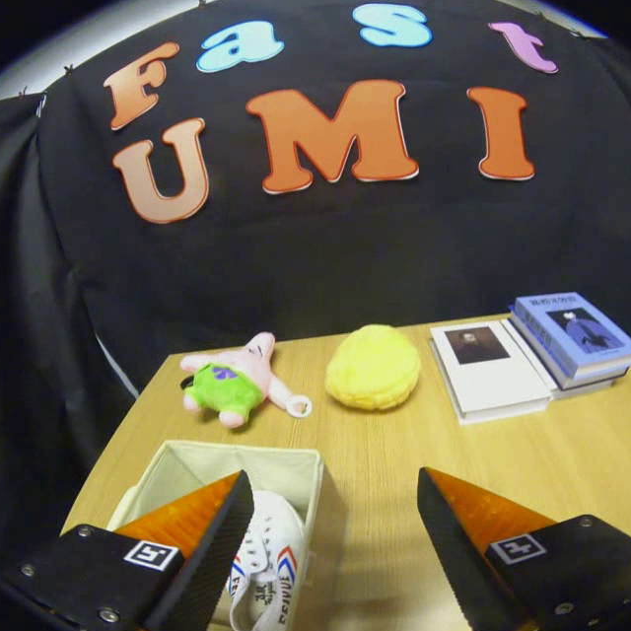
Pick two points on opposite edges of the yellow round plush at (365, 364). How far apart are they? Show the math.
Actual size: about 14.5 cm
Opposite edges: (333, 354), (417, 382)
Apparent size = sqrt((417 - 333)^2 + (382 - 354)^2) = 89 px
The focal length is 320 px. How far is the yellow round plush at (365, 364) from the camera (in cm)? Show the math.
Depth = focal length * actual size / apparent size = 320 * 14.5 / 89 = 52.1 cm
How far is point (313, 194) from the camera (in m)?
0.660
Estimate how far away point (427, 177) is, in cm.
62.0
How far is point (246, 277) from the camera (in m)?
0.787
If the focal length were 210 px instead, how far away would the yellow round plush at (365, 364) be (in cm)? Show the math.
Depth = focal length * actual size / apparent size = 210 * 14.5 / 89 = 34.2 cm
